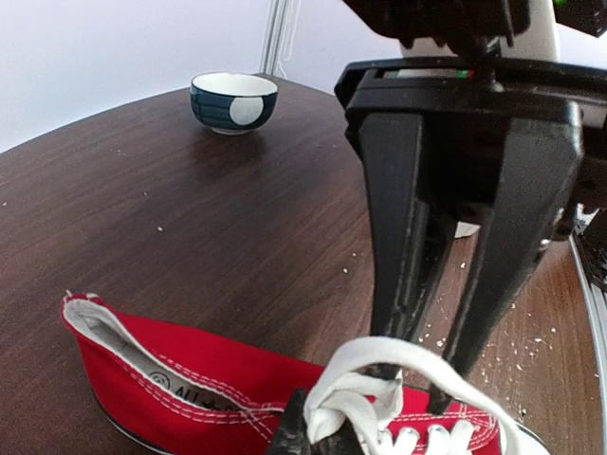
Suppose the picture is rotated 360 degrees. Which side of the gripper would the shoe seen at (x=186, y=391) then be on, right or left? left
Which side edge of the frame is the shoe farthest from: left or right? right
